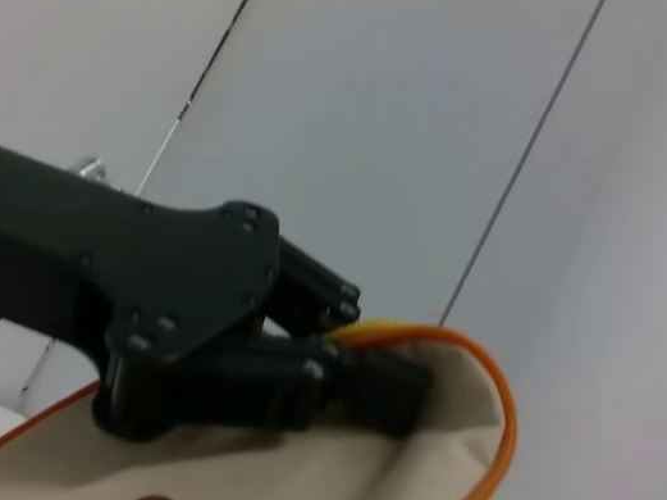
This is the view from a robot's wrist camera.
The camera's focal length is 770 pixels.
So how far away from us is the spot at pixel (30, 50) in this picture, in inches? 28.9
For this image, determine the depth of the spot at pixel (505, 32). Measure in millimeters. 631
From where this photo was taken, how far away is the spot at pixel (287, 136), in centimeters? 74.1
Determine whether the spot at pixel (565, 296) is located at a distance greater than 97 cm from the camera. No
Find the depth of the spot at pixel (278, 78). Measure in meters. 0.776
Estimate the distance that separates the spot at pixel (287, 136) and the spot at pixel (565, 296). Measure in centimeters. 32.4
